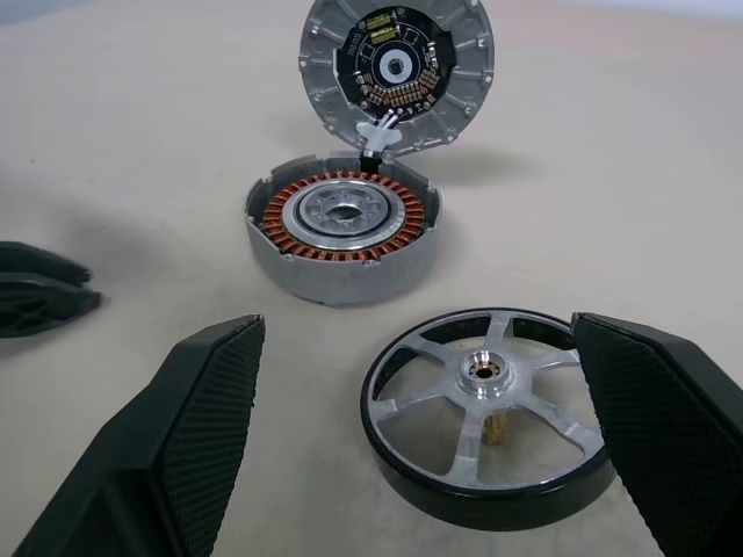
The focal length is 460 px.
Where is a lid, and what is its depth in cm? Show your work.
Position in the image: (398, 76)
Endpoints: (303, 80), (491, 80)
Size in pixels = 491 - 303 = 188 px
Actual size ≈ 9.3 cm
Distance = focal length × actual size / size in pixels = 460 × 9.3 / 188 = 22.8 cm
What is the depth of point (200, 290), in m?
0.212
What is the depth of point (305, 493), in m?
0.142
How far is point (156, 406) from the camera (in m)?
0.063
